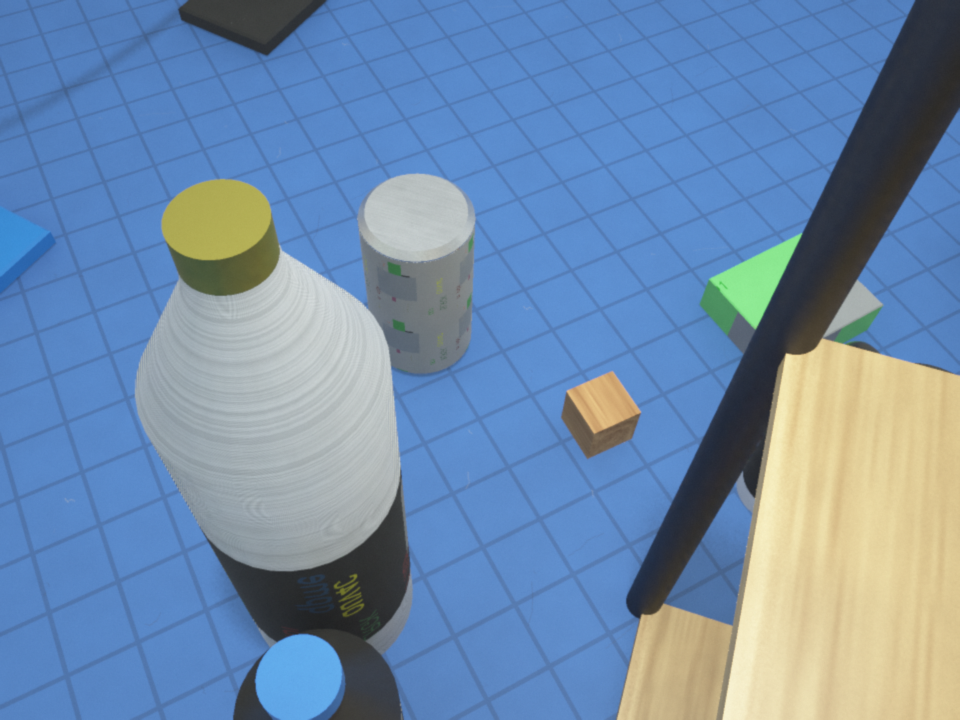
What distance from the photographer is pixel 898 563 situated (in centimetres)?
25.0

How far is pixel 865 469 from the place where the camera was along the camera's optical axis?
0.873ft

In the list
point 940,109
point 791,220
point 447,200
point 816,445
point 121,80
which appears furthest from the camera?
point 121,80

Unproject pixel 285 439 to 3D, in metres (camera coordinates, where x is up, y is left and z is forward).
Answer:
(-0.025, 0.062, 0.289)

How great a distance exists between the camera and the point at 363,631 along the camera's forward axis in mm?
447

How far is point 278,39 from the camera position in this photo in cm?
76.6

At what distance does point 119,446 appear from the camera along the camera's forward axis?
0.560 metres

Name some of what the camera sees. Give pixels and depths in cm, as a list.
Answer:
- can (419, 269): 50.1 cm

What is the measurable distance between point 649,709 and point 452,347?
240 mm

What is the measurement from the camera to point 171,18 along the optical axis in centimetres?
78.8

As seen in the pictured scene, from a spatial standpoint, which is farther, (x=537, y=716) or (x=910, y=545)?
(x=537, y=716)

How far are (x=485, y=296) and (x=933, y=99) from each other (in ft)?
1.444

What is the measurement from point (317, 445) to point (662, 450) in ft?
1.056

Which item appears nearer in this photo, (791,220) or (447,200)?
(447,200)

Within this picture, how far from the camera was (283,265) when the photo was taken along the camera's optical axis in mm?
271

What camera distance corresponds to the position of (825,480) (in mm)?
264

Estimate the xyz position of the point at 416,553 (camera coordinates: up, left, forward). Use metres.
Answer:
(-0.112, 0.037, 0.528)

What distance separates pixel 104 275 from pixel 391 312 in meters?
0.229
